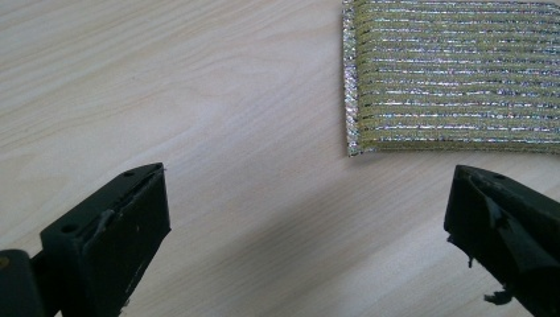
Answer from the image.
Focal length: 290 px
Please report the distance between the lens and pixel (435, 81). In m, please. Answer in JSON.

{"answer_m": 0.154}

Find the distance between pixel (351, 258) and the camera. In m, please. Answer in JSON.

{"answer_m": 0.143}

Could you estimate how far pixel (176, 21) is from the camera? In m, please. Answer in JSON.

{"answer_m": 0.178}

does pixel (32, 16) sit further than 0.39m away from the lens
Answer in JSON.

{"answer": false}

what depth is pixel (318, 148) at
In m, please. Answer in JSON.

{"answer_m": 0.157}

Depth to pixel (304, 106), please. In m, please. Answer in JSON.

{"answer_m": 0.163}

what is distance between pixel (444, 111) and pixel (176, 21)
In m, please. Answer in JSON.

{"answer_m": 0.165}

